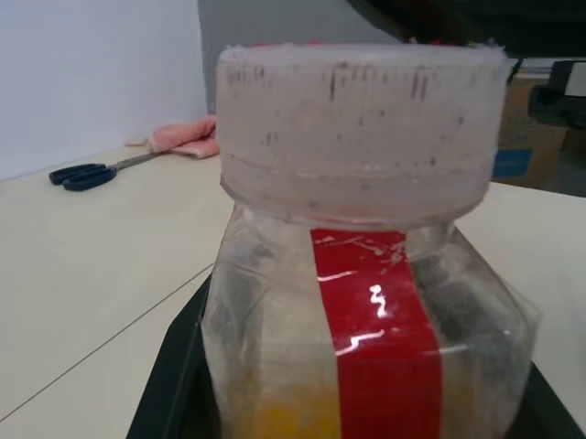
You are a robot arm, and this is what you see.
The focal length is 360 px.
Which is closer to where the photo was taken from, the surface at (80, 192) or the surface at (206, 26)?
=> The surface at (80, 192)
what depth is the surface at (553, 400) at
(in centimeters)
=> 6.2 cm
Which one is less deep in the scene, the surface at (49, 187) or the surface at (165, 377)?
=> The surface at (165, 377)
